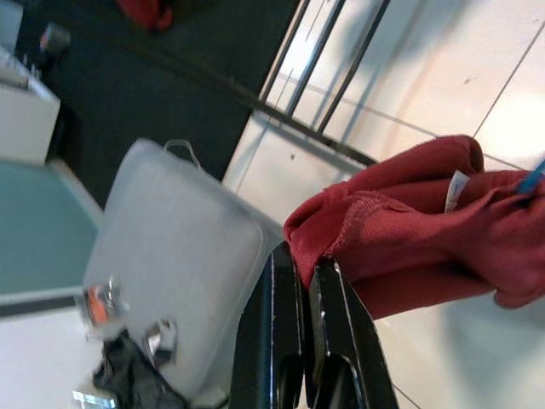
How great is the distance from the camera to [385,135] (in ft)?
3.046

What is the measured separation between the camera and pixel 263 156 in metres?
1.183

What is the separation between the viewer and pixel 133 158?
0.987m

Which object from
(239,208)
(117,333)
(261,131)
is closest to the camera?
(239,208)

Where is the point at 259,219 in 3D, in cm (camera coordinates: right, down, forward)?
(-3.4, 3.7, 77.4)

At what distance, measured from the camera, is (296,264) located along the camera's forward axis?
0.283ft

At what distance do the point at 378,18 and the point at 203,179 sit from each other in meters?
0.580

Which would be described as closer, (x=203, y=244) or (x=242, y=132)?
(x=203, y=244)

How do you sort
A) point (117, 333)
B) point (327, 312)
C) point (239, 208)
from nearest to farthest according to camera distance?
point (327, 312) < point (239, 208) < point (117, 333)

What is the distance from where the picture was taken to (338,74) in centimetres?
102.2

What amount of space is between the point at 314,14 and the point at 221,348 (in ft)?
3.278

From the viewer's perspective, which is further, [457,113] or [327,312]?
[457,113]

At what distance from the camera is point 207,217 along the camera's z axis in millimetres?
771

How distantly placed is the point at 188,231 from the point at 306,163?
44.1 centimetres

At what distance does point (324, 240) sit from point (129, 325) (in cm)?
94.9

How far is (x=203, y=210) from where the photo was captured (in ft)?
2.561

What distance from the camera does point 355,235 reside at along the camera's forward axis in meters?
0.094

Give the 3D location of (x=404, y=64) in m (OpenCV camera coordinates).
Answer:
(0.345, -0.369, 0.918)

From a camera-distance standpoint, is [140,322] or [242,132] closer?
[140,322]

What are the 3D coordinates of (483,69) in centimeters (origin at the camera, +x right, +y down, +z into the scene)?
(49.0, -31.2, 80.6)

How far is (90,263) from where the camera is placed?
3.518 ft

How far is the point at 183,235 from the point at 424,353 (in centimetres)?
64.3

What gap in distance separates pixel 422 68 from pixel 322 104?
290 mm
